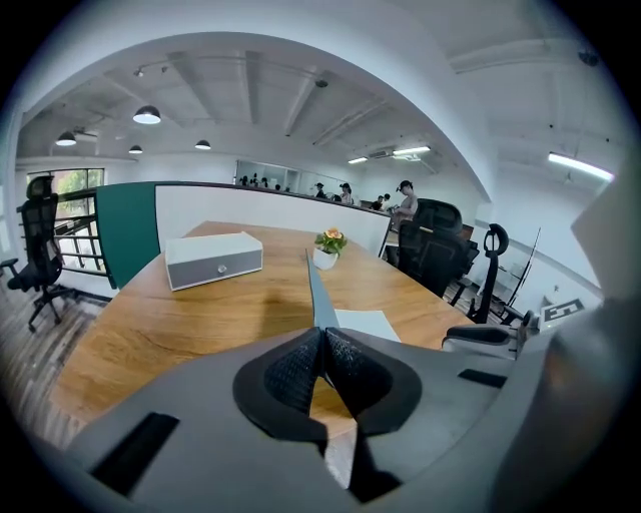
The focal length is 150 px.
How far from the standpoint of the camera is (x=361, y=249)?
2.970 ft

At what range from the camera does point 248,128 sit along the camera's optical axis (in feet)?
12.568

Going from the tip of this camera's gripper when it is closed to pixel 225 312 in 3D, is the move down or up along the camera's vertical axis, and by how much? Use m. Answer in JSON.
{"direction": "down", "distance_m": 0.062}

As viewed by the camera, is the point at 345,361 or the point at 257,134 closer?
the point at 345,361

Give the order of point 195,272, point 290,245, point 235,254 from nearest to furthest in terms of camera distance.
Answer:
point 195,272 < point 235,254 < point 290,245

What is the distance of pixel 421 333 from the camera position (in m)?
0.312

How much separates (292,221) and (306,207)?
0.452ft

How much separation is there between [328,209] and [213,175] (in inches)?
202.94

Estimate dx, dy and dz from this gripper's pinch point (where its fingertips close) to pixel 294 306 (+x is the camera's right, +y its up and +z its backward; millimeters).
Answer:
(-66, -64, -225)

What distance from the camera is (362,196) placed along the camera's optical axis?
563.1cm

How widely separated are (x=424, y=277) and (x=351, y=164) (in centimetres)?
600.4

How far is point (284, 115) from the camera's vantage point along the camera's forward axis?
3.540 m

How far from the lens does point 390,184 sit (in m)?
4.865

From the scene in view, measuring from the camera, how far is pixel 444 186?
10.978ft

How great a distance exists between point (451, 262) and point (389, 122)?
4205 mm

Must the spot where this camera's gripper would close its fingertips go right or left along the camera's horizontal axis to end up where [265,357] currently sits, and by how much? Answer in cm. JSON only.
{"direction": "left", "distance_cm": 3.5}

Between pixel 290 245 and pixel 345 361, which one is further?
pixel 290 245

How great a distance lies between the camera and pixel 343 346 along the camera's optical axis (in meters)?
0.084

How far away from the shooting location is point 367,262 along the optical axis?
28.45 inches

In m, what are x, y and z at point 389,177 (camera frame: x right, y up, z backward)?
(2.493, 2.796, -4.870)

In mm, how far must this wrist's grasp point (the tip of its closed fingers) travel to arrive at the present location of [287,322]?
205

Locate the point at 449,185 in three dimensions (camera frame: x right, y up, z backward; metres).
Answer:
(3.552, 1.906, -3.214)

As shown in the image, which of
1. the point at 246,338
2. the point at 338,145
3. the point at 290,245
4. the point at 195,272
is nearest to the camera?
the point at 246,338

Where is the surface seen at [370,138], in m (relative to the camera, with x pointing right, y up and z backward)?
(1.587, 3.706, -4.006)

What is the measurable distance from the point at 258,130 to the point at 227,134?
1.027 metres

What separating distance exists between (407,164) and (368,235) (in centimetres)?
482.2

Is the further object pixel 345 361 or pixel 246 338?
pixel 246 338
